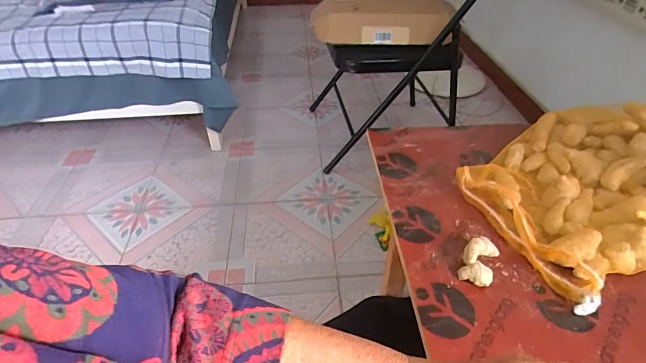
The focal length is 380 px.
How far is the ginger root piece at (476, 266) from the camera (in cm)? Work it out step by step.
Opposite edges: (486, 237), (472, 284)
Actual size ≈ 6.3 cm
Apparent size = √((486 − 472)² + (284 − 237)²) = 49 px
Distance = focal length × actual size / apparent size = 380 × 6.3 / 49 = 48.9 cm
